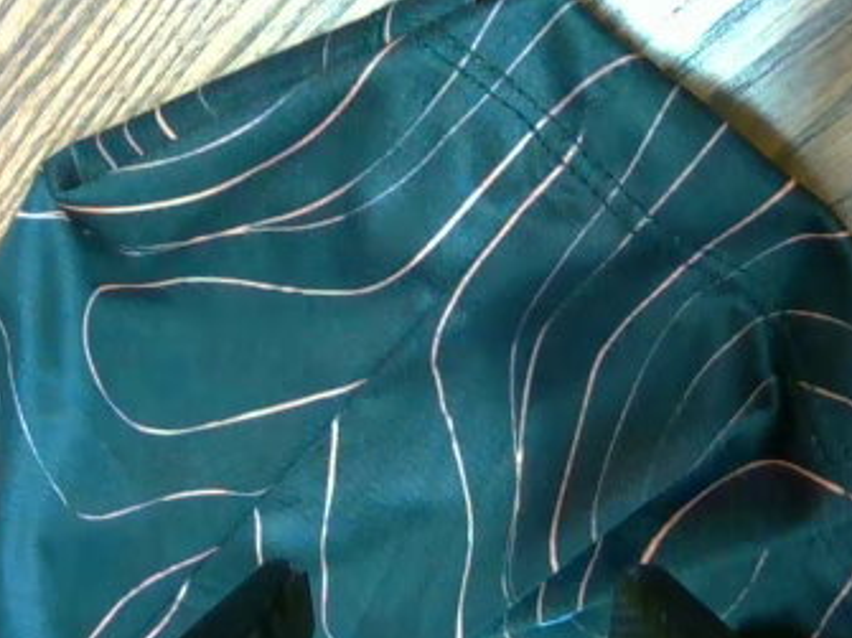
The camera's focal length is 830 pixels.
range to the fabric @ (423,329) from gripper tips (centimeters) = 6.3
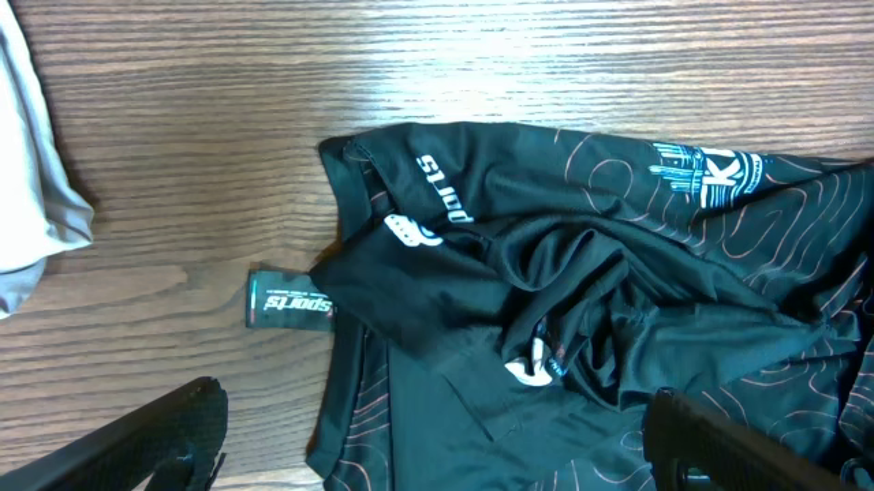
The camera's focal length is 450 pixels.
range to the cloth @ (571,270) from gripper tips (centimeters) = 14.5
